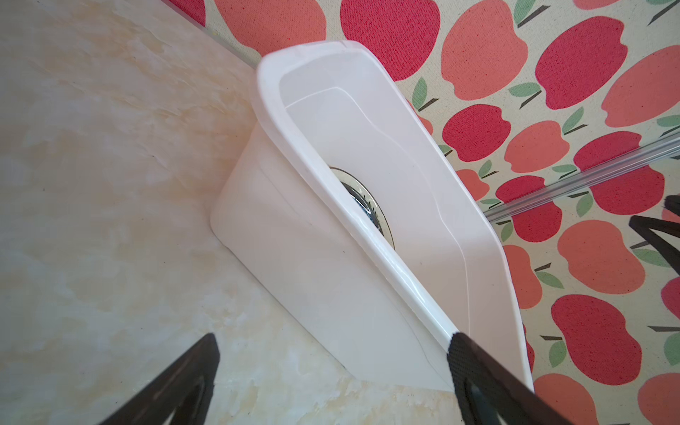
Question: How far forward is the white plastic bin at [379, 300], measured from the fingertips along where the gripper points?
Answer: 2.8 in.

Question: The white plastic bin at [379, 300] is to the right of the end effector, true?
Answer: Yes.

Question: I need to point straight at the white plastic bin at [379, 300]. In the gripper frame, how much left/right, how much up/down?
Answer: 1.3 in right, 2.1 in down.

